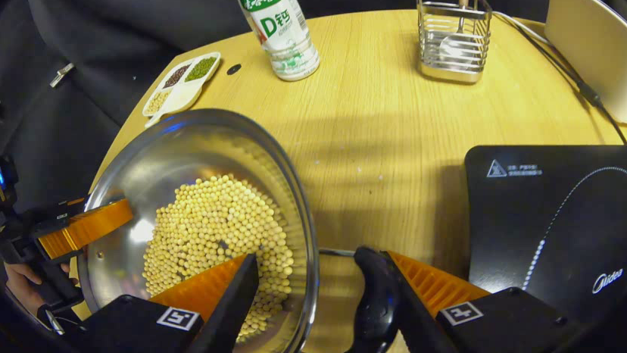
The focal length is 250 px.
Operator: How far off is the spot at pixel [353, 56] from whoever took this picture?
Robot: Roughly 11.2 in
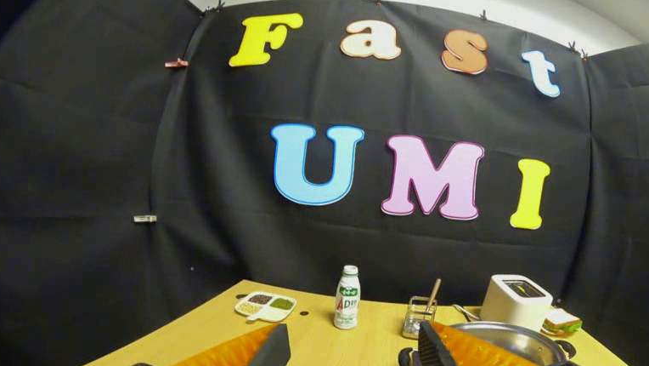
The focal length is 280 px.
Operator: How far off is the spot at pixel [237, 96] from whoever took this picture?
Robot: Roughly 40.9 in
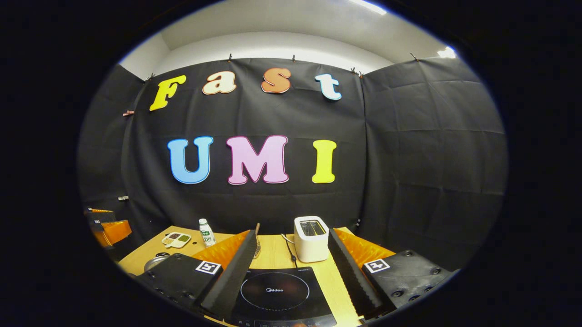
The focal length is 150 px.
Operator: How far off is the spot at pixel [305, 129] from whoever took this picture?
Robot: Roughly 35.5 in
